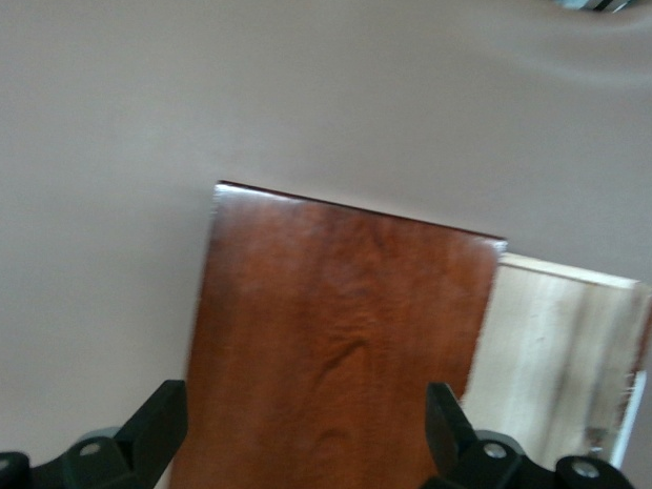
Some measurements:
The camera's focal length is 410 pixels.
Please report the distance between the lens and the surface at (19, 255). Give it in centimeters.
64.4

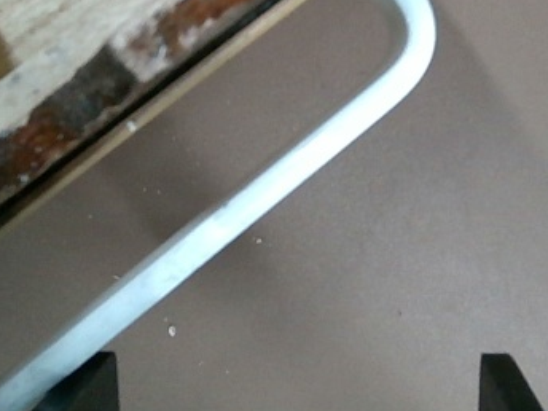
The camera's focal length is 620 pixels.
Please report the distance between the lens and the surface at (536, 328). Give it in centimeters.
30.3

